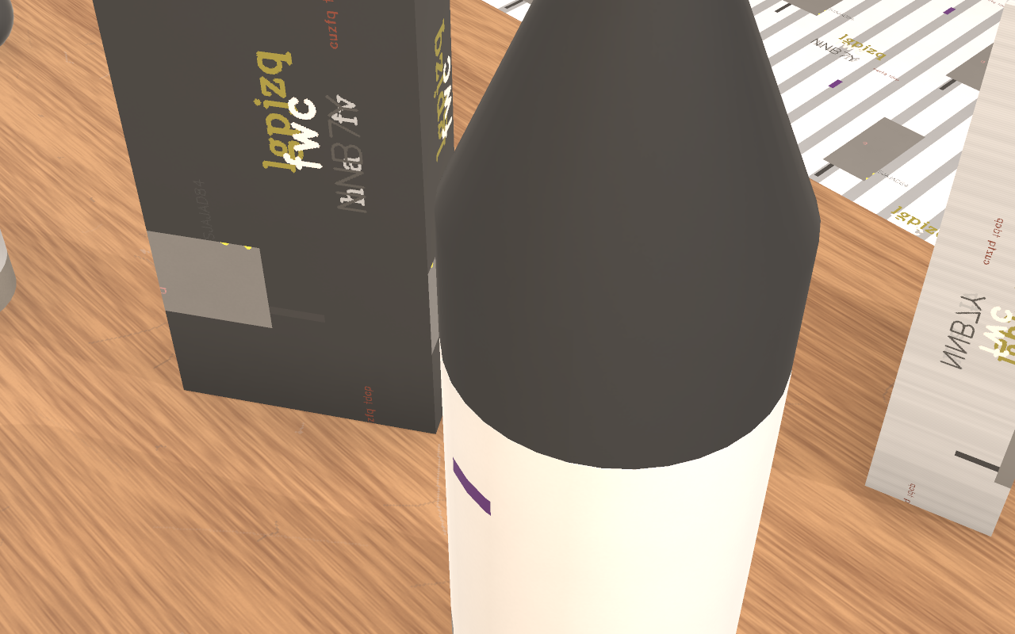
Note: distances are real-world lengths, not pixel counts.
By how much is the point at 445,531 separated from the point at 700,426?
0.196 m

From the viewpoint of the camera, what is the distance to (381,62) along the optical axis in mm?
366

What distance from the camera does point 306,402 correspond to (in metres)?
0.471

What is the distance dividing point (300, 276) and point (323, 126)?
6.2 centimetres

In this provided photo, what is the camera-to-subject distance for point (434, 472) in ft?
1.492

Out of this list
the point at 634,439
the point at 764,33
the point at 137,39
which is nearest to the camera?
the point at 634,439

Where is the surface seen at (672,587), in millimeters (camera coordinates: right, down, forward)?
(36, 59, 291)

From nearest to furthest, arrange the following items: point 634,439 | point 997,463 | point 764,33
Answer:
point 634,439 < point 997,463 < point 764,33

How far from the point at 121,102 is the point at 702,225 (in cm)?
22.8

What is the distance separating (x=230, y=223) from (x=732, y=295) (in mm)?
224

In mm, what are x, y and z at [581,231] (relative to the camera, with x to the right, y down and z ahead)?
(13, -15, 231)

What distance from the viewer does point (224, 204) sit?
0.415 m

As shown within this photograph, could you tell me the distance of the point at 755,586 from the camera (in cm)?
42.1

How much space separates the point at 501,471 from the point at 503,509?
0.040ft

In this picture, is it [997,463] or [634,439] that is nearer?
[634,439]

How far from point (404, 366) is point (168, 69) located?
0.125 metres

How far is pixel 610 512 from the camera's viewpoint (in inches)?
10.63

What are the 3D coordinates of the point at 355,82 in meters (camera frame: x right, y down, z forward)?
(-0.042, -0.066, 0.372)

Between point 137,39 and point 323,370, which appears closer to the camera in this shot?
point 137,39

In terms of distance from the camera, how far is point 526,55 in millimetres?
233

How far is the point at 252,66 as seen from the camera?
1.235 ft

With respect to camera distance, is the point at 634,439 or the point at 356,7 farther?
the point at 356,7

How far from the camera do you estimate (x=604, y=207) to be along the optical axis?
0.751 ft
